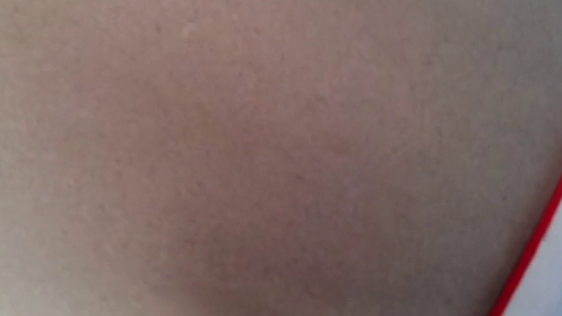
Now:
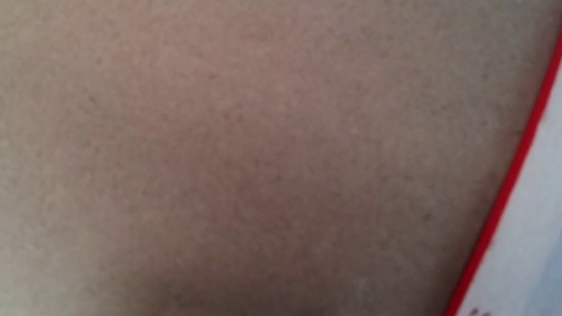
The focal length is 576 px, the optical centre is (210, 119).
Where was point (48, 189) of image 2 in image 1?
[154, 252]
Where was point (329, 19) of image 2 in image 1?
[394, 140]
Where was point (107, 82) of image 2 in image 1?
[214, 170]
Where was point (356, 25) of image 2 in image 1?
[414, 147]
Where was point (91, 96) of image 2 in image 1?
[198, 180]
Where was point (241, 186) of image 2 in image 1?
[312, 265]
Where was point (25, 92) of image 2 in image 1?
[142, 169]
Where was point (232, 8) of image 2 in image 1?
[320, 122]
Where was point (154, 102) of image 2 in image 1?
[250, 191]
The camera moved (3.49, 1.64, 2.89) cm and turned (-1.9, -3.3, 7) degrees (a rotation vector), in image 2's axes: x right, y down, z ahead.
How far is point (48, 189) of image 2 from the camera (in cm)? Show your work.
Same point in image 1: (154, 252)
Lens distortion: small
With the camera's turn undone = (154, 252) rotated by (1.9, 3.3, -7) degrees = (203, 235)
Disparity in x = 203 − 48 = 155 px
Pixels from centre = 203 − 210 = -7 px
Depth = (focal length × move right − pixels from centre × move ahead) / disparity = (576 × 3.49 − (-7) × 2.89) / 155 = (2010.24 − (-20.23)) / 155 = 2030.47 / 155 = 13.1 cm
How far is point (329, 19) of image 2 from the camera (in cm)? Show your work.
Same point in image 1: (394, 140)
Lens distortion: small
With the camera's turn undone = (394, 140) rotated by (1.9, 3.3, -7) degrees = (431, 96)
Disparity in x = 431 − 329 = 102 px
Pixels from centre = 431 − 210 = 221 px
Depth = (focal length × move right − pixels from centre × move ahead) / disparity = (576 × 3.49 − 221 × 2.89) / 102 = (2010.24 − 638.69) / 102 = 1371.55 / 102 = 13.4 cm
